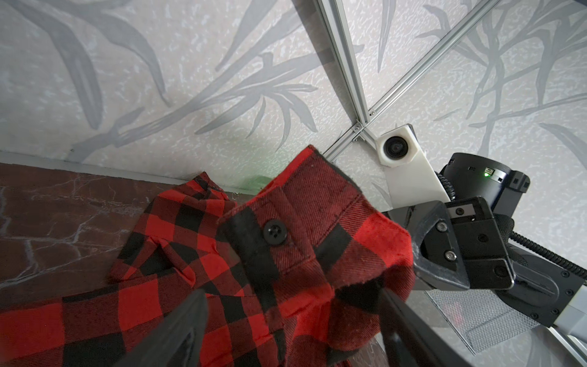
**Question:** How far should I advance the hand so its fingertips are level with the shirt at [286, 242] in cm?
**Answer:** 1.8 cm

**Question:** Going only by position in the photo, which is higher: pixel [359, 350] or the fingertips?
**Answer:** the fingertips

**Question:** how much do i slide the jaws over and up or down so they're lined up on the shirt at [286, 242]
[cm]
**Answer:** left by 0.2 cm and up by 1.7 cm

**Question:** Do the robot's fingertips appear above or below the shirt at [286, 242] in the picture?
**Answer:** below

